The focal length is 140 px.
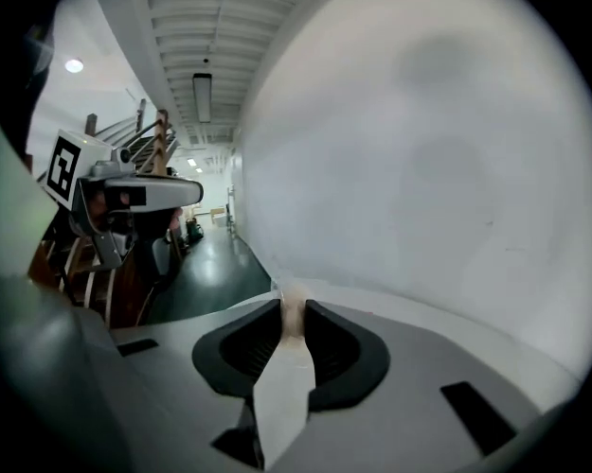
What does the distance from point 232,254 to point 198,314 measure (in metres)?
1.299

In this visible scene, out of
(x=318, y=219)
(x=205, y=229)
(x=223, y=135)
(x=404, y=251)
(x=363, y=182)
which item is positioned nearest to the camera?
(x=404, y=251)

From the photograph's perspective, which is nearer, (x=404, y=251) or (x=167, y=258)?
(x=404, y=251)

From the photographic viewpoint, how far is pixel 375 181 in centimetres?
38.6

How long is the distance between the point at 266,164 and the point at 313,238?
2.738 feet

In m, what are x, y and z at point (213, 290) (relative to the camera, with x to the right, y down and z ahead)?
(-0.907, 0.605, 1.403)

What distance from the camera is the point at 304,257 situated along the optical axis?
83.8 centimetres

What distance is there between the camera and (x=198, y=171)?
339.4 centimetres

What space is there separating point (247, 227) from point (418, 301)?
2.225 metres

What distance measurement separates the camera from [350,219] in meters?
0.502

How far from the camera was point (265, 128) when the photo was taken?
3.459ft

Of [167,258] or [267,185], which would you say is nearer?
[267,185]

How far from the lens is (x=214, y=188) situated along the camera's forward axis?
361.5cm

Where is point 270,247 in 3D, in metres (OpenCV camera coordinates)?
(-0.249, 0.107, 1.382)

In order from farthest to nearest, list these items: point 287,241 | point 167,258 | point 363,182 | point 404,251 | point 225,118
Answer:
point 225,118, point 167,258, point 287,241, point 363,182, point 404,251

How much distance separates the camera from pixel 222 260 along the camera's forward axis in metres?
2.067

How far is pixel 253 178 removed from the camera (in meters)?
1.533

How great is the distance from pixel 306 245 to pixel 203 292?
1.341 m

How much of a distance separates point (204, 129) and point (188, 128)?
35.8 cm

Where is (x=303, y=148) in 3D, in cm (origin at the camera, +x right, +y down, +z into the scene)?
(4.0, -45.5, 66.5)

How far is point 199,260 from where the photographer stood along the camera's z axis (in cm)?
201.3

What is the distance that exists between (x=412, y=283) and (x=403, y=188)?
26.2 cm

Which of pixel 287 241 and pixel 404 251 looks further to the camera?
pixel 287 241
